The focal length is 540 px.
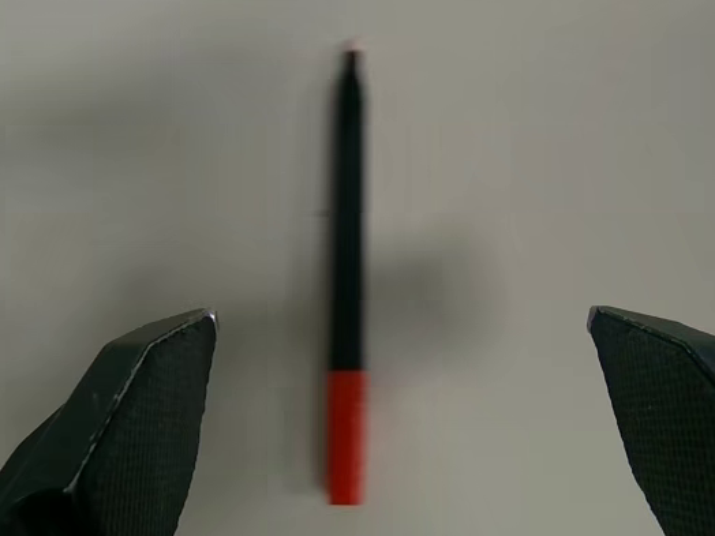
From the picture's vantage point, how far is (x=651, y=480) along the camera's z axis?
0.081m

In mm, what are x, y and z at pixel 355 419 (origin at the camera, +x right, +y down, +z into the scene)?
(-1, 39, 136)

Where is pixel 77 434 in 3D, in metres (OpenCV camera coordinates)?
(-0.032, 0.019, 0.060)

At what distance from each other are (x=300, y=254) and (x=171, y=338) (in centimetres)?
7.7

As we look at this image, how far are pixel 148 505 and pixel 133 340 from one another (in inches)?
0.89

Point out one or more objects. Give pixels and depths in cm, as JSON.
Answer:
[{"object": "red-ended marker", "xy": [345, 280], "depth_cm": 15.0}]

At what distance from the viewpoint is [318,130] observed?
0.164 meters

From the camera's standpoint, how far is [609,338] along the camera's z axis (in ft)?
0.311

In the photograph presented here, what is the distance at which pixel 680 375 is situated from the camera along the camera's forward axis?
0.074 metres

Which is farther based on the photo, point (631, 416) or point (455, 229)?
point (455, 229)

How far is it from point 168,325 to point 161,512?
0.093 feet

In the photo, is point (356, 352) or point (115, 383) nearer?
point (115, 383)

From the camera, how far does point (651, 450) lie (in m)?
0.081

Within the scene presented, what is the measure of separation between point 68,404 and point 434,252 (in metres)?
0.107

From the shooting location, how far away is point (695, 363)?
0.233 feet

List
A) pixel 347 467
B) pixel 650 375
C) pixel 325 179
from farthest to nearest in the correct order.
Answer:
1. pixel 325 179
2. pixel 347 467
3. pixel 650 375

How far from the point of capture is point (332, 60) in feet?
0.558

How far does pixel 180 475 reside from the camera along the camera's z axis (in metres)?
0.080
